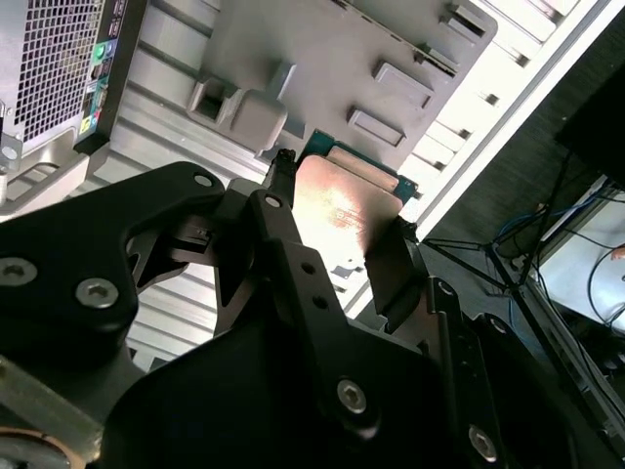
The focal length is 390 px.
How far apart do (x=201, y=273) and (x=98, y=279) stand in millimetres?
447

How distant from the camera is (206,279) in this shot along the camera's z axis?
503 millimetres

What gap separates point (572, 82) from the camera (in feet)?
3.717

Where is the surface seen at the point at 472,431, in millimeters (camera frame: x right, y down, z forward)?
(28, 35, 68)

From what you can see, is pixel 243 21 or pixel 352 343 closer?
pixel 352 343

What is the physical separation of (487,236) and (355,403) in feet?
5.046

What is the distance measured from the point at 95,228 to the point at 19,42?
0.215m

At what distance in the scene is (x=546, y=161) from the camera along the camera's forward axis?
127.2cm

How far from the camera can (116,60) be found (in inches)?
13.45

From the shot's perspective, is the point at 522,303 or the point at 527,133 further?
the point at 527,133

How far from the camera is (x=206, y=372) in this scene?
0.205 feet

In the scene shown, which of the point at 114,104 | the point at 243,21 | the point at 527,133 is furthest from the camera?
the point at 527,133

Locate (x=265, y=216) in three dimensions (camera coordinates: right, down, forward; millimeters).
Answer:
(-12, -4, 99)

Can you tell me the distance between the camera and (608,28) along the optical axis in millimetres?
1054

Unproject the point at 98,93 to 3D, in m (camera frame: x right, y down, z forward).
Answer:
(-0.190, -0.125, 0.344)

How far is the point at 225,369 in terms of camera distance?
6.4cm

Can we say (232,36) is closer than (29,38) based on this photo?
No

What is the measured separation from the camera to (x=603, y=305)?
4.730ft

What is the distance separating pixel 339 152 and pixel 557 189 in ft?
4.479

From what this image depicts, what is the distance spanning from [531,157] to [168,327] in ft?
4.052

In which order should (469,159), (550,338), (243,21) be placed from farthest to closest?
(550,338)
(469,159)
(243,21)

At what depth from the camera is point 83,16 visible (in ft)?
0.876

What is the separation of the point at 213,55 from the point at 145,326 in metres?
0.393
